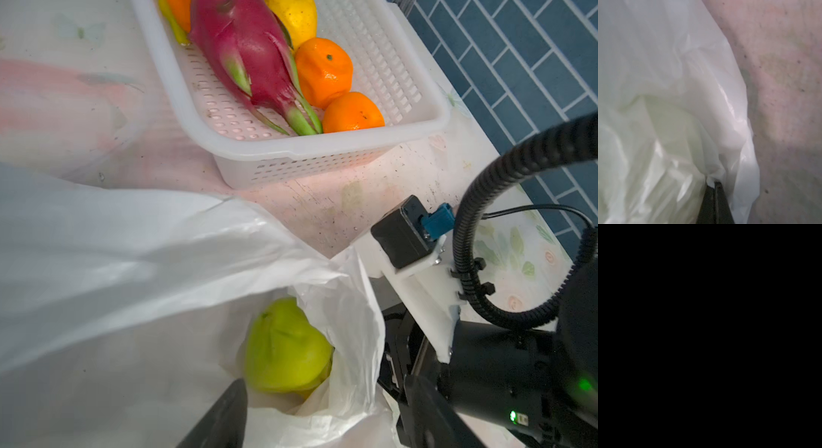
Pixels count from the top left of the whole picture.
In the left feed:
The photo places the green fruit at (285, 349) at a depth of seventeen centimetres.
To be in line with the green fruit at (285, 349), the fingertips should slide three centimetres left.
